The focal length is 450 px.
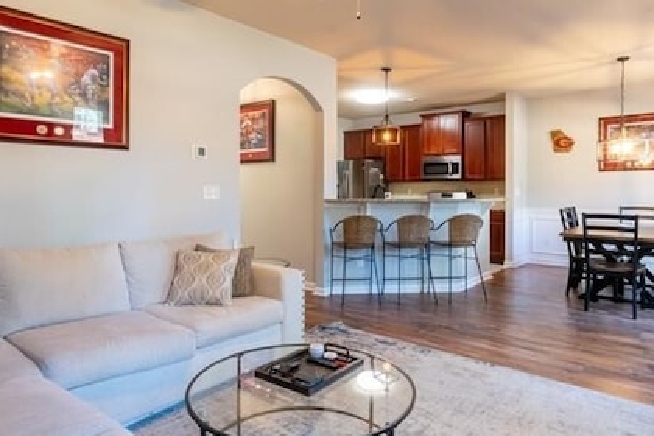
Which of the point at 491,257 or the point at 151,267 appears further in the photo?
the point at 491,257

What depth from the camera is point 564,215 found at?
18.2 feet

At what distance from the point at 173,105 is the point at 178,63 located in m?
0.34

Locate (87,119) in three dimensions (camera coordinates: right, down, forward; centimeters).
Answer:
(-160, -66, 295)

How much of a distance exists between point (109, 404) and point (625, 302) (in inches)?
194

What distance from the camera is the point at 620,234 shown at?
4.60m

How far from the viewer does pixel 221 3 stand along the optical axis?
11.3ft

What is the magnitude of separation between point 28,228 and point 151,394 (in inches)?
51.0

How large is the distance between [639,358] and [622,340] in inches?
16.3

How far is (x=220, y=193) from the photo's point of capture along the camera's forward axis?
3870mm

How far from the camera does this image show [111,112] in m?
3.06

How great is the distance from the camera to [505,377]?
2991mm

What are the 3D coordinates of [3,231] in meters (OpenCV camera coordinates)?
(-1.91, 0.07, 2.63)

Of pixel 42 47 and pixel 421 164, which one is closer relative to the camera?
pixel 42 47

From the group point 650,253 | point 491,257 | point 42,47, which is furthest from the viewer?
point 491,257

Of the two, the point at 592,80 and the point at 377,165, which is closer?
the point at 592,80

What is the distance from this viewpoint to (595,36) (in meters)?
4.18

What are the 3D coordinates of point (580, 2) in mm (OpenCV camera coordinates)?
(1938, -1660, 3413)

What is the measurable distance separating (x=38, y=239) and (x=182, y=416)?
1.42 metres

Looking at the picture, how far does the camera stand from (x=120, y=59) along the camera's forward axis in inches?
121

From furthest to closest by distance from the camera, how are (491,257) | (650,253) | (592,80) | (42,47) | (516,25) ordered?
1. (491,257)
2. (592,80)
3. (650,253)
4. (516,25)
5. (42,47)

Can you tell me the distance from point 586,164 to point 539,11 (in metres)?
3.98

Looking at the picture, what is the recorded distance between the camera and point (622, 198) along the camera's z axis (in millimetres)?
6561
